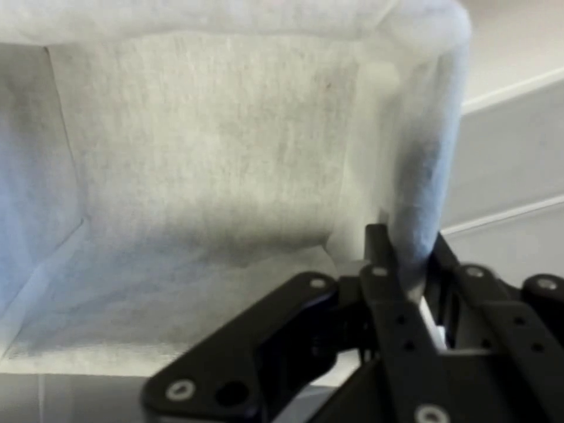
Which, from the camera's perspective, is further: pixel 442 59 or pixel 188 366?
pixel 442 59

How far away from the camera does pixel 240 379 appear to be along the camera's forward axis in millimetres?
87

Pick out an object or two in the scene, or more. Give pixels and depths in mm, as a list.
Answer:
- basket (207,130): 221 mm

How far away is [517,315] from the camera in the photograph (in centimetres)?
9.4

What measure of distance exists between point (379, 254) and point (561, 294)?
0.05 meters

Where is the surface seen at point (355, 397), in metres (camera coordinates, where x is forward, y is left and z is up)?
(0.082, -0.014, -0.036)

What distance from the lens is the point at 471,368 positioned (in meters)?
0.09

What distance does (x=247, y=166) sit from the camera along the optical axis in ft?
0.75

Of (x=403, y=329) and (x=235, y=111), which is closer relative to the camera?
(x=403, y=329)

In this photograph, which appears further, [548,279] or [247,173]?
[247,173]

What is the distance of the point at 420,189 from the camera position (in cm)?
13.1

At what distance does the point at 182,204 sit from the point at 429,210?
146 mm

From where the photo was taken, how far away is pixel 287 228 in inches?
9.32

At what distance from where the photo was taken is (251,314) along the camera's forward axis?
10.6 cm

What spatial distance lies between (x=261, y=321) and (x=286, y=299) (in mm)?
11

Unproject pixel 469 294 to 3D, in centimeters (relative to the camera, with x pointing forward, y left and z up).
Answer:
(11.2, -5.0, -2.2)

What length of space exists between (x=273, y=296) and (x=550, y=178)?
302 millimetres

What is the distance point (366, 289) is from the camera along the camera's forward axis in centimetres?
11.7
